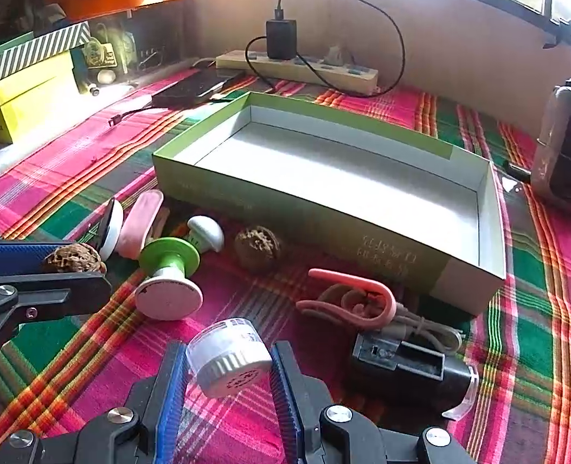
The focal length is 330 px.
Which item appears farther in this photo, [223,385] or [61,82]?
[61,82]

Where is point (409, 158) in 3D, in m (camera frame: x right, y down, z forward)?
(0.116, -0.069, 0.288)

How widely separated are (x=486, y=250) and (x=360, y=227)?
101 mm

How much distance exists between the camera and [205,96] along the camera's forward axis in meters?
0.382

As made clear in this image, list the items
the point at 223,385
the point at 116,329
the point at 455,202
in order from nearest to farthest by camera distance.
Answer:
the point at 223,385, the point at 116,329, the point at 455,202

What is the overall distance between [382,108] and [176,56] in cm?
42.9

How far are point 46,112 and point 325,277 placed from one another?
474 millimetres

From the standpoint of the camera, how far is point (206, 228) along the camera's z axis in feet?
0.605

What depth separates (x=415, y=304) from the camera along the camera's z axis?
0.180 metres

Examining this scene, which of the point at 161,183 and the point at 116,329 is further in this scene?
the point at 161,183

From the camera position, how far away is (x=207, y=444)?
0.119 meters

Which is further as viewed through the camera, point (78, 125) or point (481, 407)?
point (78, 125)

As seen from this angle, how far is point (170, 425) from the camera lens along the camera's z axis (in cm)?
7.4

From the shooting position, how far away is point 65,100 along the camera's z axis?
40.9 cm

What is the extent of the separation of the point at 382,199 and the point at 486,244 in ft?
0.287

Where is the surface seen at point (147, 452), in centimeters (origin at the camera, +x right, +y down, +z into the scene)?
(-3.0, 5.1, 6.0)

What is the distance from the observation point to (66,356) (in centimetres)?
13.9

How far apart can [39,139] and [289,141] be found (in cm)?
32.6

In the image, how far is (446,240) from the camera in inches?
8.79

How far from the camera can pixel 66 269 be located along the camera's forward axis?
0.386 ft

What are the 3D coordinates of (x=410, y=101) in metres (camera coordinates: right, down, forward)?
(0.194, -0.196, 0.452)

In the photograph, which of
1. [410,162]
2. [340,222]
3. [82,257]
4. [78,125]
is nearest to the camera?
[82,257]

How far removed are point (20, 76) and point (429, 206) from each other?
20.08 inches
